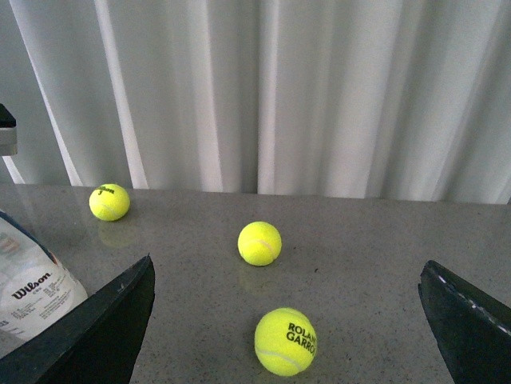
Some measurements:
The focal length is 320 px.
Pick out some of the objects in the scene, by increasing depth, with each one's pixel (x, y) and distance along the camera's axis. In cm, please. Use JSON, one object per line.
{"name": "yellow tennis ball", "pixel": [286, 342], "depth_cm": 32.0}
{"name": "yellow tennis ball", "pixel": [259, 243], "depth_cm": 46.6}
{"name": "yellow tennis ball", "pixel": [108, 202], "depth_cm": 56.2}

